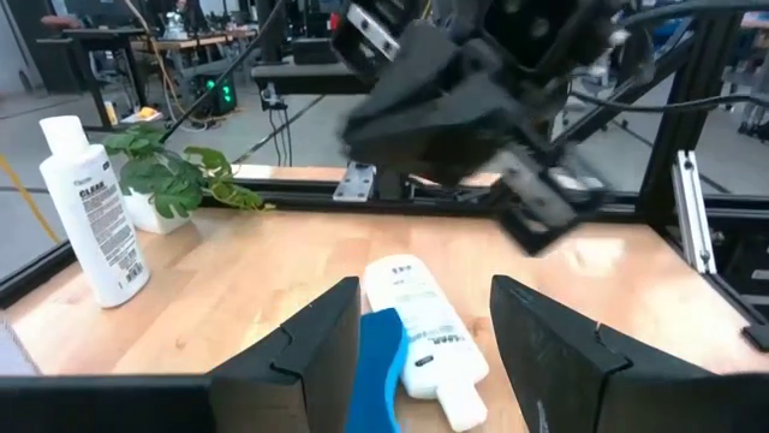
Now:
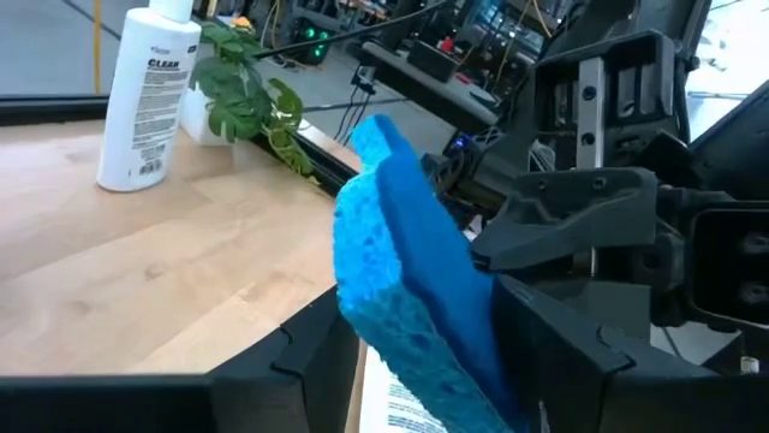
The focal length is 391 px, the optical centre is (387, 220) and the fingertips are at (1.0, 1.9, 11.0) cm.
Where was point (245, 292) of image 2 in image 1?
[259, 318]
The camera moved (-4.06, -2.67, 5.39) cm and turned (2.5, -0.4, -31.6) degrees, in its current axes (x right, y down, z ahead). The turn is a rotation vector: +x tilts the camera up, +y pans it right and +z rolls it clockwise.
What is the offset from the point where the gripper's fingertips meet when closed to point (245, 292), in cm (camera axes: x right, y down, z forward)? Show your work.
Match in image 1: (259, 318)
Lens distortion: small
With the camera's turn undone = (259, 318) rotated by (-2.5, 0.4, 31.6) degrees = (224, 253)
Parallax in y = 253 − 292 = -39 px
Pixels from centre = 253 − 220 = 33 px
Depth = (focal length × move down − pixels from centre × move ahead) ÷ parallax = (391 × (-2.67) − 33 × 5.39) ÷ (-39) = (-1043.97 − 177.87) ÷ (-39) = -1221.84 ÷ (-39) = 31.3 cm
Right of the camera = (x − centre x) × depth ÷ focal length = (245 − 387) × 31.3 ÷ 391 = -11.4 cm
Down from the camera = (y − centre y) × depth ÷ focal length = (292 − 220) × 31.3 ÷ 391 = 5.8 cm
From the fingertips = (right, down, depth) − fingertips = (-11.4, 5.8, 31.3) − (1.0, 1.9, 11.0) = (-12.4, 3.9, 20.3) cm
Between the fingers? no
